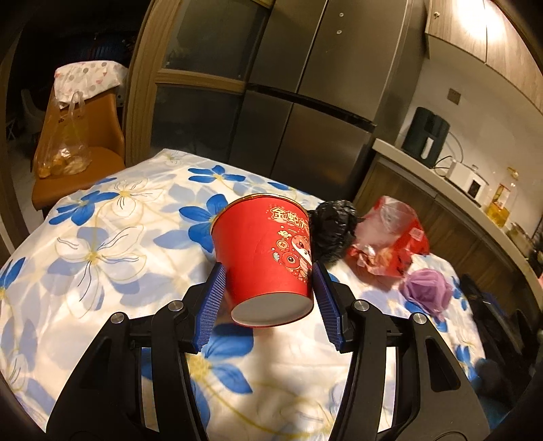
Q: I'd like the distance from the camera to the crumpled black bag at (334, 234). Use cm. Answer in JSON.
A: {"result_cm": 20.6}
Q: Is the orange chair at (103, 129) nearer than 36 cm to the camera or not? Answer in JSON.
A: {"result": false}
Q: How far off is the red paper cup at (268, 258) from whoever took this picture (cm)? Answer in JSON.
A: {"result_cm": 11.2}
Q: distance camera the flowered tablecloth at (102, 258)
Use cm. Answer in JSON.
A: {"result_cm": 14.3}
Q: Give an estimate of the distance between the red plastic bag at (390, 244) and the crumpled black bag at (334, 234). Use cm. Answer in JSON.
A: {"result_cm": 7.9}
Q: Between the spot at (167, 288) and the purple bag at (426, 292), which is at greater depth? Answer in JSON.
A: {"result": "purple bag at (426, 292)"}
